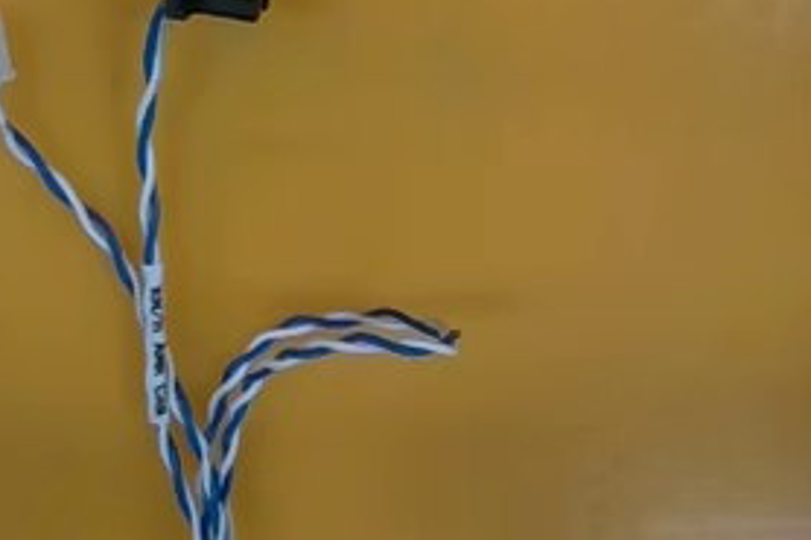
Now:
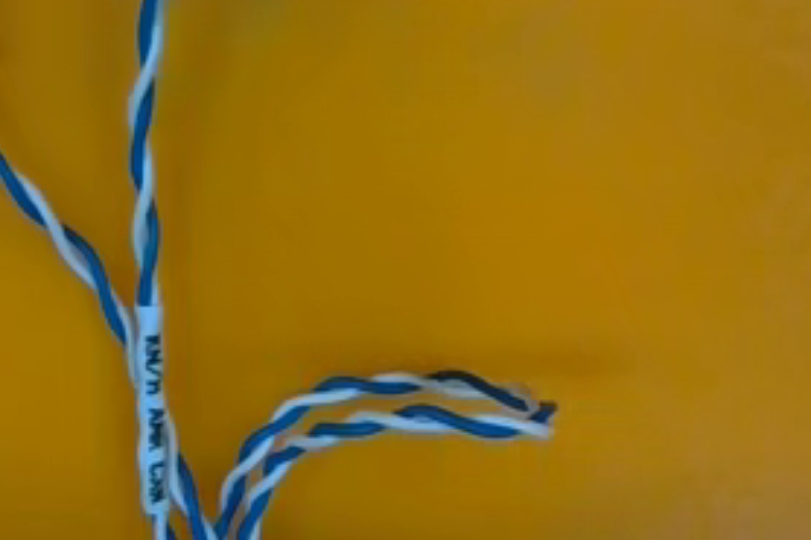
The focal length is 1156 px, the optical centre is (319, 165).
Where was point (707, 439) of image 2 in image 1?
[578, 354]
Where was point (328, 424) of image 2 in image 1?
[291, 350]
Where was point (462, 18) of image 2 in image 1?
[387, 43]
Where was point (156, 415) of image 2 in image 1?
[158, 348]
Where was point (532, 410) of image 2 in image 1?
[443, 336]
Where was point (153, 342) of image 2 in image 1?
[156, 293]
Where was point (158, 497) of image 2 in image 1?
[161, 411]
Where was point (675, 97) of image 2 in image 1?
[548, 99]
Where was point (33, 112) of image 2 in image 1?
[61, 119]
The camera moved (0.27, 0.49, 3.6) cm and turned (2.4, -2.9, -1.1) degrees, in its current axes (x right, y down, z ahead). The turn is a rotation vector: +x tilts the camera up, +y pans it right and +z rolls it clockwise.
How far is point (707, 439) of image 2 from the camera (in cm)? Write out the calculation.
Same point in image 1: (578, 354)
Lens distortion: small
Corrected for the turn = (578, 354) rotated by (-2.4, 2.9, 1.1) degrees = (638, 412)
Parallax in x = 638 - 707 = -69 px
Pixels from centre = 638 - 319 = 319 px
Depth = (focal length * move right - pixels from centre * move ahead) / parallax = (1156 * 0.27 - 319 * 3.6) / (-69) = (312.12 - 1148.4) / (-69) = -836.28 / (-69) = 12.1 cm
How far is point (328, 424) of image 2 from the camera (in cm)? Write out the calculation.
Same point in image 1: (291, 350)
Lens distortion: small
Corrected for the turn = (291, 350) rotated by (-2.4, 2.9, 1.1) degrees = (345, 400)
Parallax in y = 400 - 424 = -24 px
Pixels from centre = 400 - 165 = 235 px
Depth = (focal length * move down - pixels from centre * move ahead) / parallax = (1156 * 0.49 - 235 * 3.6) / (-24) = (566.44 - 846) / (-24) = -279.56 / (-24) = 11.6 cm
